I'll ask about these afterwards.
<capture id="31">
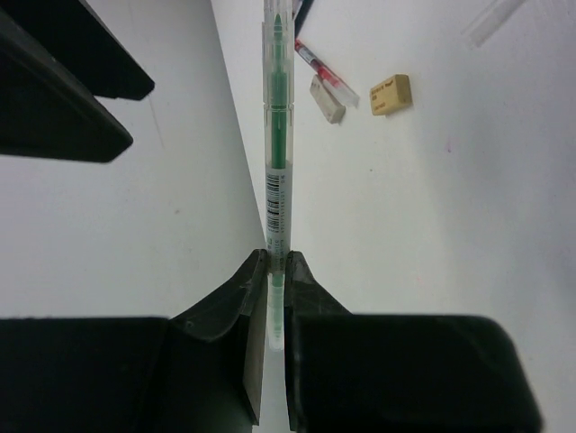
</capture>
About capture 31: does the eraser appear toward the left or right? Right
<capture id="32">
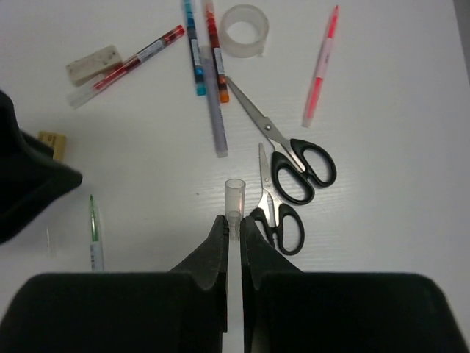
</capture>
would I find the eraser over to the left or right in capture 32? Left
